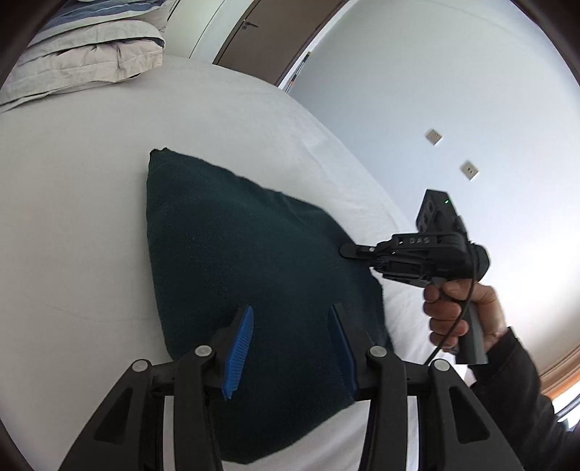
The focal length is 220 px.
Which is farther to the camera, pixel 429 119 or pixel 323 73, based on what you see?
pixel 323 73

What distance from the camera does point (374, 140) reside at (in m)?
1.431

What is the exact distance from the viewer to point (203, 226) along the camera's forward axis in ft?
0.464

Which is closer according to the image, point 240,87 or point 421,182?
point 240,87

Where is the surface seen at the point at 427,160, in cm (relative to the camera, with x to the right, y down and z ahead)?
(89.1, -58.7, 115.3)

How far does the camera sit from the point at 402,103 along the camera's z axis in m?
1.218

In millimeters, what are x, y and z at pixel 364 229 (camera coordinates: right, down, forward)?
(149, -43, 428)

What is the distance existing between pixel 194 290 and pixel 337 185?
442 millimetres

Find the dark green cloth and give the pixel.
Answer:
(254, 290)

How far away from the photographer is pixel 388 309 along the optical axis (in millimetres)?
316

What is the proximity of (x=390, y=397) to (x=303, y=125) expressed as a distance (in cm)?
81.3

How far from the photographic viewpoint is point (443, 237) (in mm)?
180

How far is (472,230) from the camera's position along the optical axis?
98.4 centimetres

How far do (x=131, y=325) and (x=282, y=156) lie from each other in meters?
0.412

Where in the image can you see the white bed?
[73, 236]

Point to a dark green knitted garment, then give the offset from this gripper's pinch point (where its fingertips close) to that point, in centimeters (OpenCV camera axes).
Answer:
(236,261), offset (-3.6, -2.8, 1.4)

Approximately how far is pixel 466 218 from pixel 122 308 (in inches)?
58.64

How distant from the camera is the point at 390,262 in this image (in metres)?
0.227

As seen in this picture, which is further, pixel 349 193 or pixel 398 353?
pixel 349 193

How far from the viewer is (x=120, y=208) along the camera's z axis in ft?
0.574
